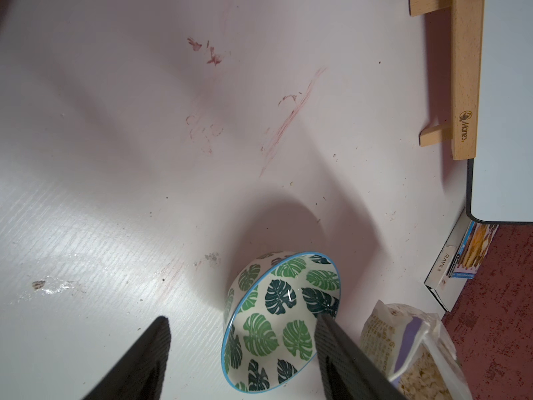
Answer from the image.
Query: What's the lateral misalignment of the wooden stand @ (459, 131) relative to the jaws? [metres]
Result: 0.256 meters right.
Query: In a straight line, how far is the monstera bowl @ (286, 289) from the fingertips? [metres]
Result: 0.153 meters.
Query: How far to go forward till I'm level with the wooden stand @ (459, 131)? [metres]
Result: 0.207 meters.
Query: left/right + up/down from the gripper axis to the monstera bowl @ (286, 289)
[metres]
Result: 0.046 meters right, 0.098 meters down.
